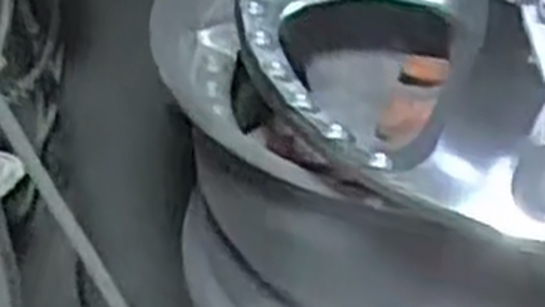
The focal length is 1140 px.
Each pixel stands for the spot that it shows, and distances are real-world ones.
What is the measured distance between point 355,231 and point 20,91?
24.7 centimetres

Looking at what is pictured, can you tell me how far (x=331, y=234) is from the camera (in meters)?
0.722

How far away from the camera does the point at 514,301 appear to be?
704 mm

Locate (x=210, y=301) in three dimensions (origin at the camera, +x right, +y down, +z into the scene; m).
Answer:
(-0.047, 0.114, 0.889)

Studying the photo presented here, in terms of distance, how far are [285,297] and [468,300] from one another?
6.04 inches

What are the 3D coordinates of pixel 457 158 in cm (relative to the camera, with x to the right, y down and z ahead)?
(10.4, 0.3, 63.5)

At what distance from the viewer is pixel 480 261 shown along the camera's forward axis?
0.682 metres

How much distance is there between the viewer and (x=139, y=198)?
1123 mm

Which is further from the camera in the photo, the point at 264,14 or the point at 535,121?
the point at 264,14

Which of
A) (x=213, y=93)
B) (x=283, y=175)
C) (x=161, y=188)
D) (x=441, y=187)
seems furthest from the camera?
(x=161, y=188)

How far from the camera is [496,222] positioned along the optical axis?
0.581 m

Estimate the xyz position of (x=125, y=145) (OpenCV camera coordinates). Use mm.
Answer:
(-139, -8, 1110)

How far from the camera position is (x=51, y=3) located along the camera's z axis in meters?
0.776

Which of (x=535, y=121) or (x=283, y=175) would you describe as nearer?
(x=535, y=121)

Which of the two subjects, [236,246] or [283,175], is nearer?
[283,175]

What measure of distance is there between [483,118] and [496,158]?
36mm

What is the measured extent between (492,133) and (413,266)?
10.4 cm

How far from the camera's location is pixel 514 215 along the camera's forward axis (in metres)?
0.582

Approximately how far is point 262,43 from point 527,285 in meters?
0.219

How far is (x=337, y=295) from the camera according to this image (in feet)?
2.458

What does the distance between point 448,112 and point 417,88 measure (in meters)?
0.091

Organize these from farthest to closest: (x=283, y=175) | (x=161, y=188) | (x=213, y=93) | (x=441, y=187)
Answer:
1. (x=161, y=188)
2. (x=213, y=93)
3. (x=283, y=175)
4. (x=441, y=187)

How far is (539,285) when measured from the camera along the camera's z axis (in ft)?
2.276
